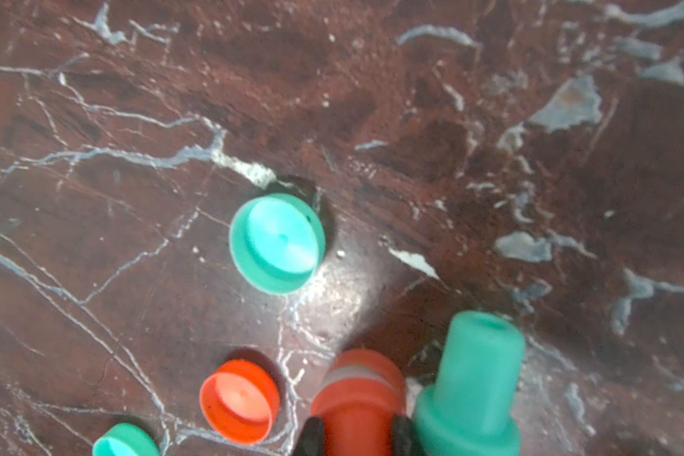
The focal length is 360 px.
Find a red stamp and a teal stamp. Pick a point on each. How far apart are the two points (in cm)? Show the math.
Red stamp: at (359, 447), depth: about 8.0 cm
Teal stamp: at (470, 402), depth: about 8.4 cm
Gap in the image plane: about 2.7 cm
Depth gap = 8.4 - 8.0 = 0.4 cm
Total distance = sqrt(gap in the image plane^2 + depth gap^2) = sqrt(2.7^2 + 0.4^2) = 2.7 cm
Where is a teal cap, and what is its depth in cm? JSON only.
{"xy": [277, 242], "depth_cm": 10.5}
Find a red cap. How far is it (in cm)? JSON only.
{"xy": [239, 402], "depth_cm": 12.8}
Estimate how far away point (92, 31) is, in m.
0.10
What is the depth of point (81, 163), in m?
0.12
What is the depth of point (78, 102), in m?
0.11
